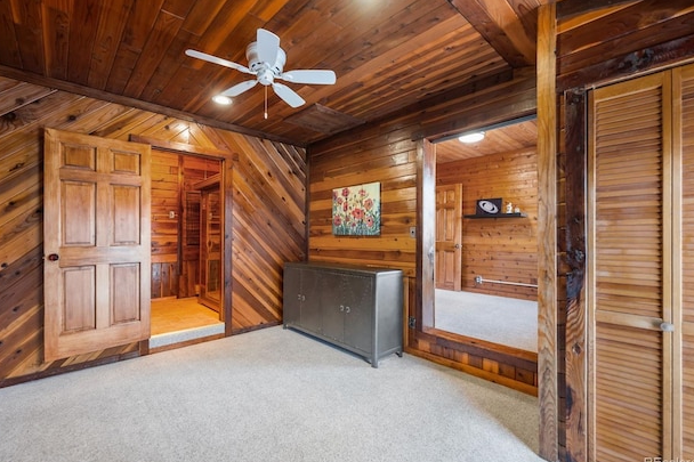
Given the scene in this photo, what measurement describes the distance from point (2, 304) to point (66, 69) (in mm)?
2055

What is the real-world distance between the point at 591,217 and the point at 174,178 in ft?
20.8

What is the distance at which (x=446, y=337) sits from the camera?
306 centimetres

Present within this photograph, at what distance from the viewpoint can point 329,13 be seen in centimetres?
193

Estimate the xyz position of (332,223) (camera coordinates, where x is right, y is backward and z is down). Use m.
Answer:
(-0.19, -4.34, -0.11)

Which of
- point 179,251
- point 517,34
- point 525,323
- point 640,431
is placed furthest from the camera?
point 179,251

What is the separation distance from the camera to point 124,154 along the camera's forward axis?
3.17 metres

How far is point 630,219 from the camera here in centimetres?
156

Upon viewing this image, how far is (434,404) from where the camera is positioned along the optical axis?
7.72 ft

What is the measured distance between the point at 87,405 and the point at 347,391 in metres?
1.95

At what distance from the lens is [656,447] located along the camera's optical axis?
4.86ft

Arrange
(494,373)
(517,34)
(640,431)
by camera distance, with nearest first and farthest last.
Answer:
(640,431), (517,34), (494,373)

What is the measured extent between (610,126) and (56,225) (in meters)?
4.17

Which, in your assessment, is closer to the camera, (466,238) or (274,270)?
(274,270)

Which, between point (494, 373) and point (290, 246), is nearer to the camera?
point (494, 373)

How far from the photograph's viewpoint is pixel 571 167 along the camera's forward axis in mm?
1701

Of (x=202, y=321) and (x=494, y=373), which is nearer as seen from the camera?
(x=494, y=373)

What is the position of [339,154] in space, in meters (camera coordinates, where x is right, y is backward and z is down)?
(-0.10, -4.25, -1.05)

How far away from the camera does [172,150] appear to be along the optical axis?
3.60 m

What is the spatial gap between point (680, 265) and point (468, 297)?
4582 millimetres

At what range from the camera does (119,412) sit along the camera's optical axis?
7.45 ft

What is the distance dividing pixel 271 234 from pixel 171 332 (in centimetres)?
164

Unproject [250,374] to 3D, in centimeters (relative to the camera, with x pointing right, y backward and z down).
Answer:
(-87, -286, 131)
